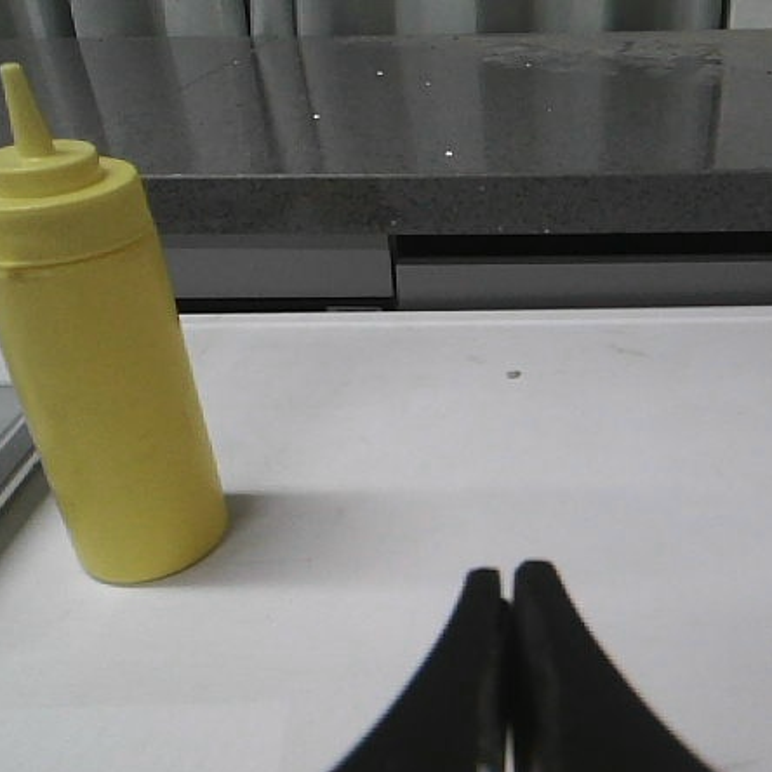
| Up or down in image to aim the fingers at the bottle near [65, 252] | up |
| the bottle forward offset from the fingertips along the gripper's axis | 18.1 centimetres |
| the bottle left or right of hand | left |
